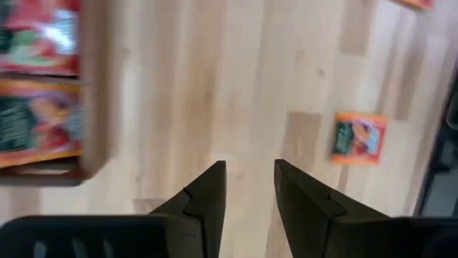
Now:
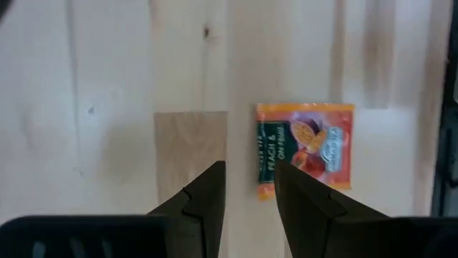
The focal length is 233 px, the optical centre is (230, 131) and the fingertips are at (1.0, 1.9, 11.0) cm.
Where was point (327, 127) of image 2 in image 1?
[371, 128]
